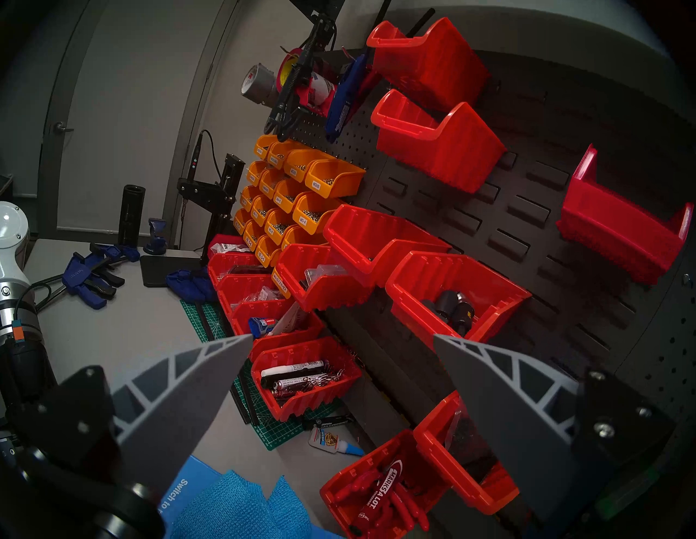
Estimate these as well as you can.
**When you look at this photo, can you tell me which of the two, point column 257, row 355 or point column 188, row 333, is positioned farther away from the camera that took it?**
point column 188, row 333

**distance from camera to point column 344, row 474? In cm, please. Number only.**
29.7

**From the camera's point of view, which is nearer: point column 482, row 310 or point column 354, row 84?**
point column 482, row 310

